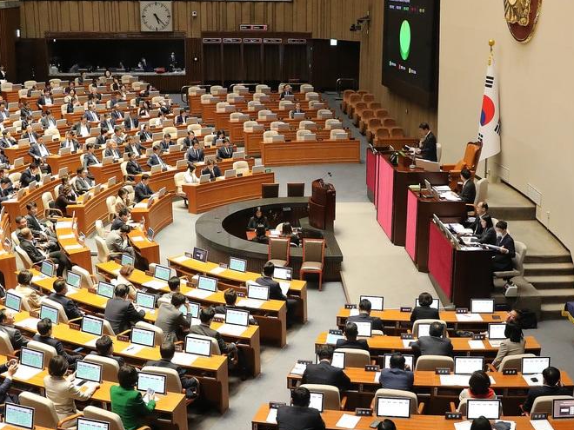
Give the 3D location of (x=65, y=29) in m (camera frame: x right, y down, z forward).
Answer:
(-8.31, -6.97, 33.73)

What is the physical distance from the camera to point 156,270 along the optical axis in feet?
41.2

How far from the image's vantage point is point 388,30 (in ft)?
85.5

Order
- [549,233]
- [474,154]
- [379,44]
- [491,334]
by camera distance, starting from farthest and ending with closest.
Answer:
[379,44] > [474,154] > [549,233] > [491,334]

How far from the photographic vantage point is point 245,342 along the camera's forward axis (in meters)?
10.6

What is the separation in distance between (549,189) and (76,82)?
21931mm

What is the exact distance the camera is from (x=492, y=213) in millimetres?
14701

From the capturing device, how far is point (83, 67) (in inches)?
1365

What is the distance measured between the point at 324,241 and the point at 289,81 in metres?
20.5

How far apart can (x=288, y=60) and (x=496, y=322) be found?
2480 centimetres

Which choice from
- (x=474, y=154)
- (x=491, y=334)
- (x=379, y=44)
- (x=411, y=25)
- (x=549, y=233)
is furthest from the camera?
(x=379, y=44)

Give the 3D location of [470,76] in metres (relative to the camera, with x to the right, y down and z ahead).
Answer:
(3.98, -2.98, 18.43)

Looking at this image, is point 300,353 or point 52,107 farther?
point 52,107

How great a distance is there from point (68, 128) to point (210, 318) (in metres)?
15.2

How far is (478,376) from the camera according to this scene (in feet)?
26.2

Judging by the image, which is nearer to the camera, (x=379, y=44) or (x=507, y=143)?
(x=507, y=143)

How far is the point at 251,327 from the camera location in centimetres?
1068

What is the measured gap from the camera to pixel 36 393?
9.24 meters

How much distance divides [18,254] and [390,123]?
14.8m

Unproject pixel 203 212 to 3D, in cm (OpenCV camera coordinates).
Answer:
(-182, -5, 1905)

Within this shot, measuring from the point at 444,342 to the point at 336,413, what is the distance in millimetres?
2013

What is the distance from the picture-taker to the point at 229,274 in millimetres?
13021

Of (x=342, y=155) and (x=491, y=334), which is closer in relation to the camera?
(x=491, y=334)
